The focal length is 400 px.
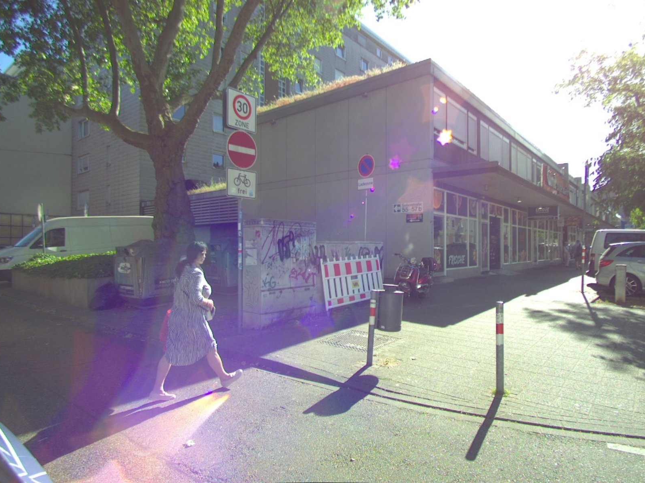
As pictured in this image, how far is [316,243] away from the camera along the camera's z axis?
7762 millimetres

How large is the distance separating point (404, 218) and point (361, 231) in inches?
71.2

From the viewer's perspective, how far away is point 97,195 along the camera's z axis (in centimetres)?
2999

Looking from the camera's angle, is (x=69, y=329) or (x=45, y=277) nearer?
(x=69, y=329)

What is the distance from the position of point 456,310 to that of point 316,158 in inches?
381

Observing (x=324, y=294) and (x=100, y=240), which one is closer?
(x=324, y=294)

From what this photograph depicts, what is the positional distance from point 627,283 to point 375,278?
6343 millimetres

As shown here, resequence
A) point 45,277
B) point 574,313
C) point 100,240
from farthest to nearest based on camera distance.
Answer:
point 100,240
point 45,277
point 574,313

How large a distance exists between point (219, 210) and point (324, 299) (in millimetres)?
13931

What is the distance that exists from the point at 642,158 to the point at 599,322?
4281 mm

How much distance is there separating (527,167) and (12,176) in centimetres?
3601

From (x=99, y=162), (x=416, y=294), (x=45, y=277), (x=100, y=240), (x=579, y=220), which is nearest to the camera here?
(x=416, y=294)

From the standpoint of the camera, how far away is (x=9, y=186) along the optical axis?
30.4 meters

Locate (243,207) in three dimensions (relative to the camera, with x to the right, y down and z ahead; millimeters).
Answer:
(-3745, -1581, 19164)

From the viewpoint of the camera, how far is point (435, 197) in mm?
13480

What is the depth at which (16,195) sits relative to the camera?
30783 mm

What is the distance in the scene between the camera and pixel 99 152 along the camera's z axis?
29.9 meters

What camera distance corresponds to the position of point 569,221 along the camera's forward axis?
89.9ft

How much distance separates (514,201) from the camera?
758 inches

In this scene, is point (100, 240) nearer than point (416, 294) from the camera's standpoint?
No

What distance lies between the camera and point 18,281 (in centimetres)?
1380

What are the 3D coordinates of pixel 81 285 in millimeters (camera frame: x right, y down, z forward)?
(-6078, 1096, 10171)

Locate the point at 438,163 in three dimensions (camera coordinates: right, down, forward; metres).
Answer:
(3.92, -2.57, 13.55)
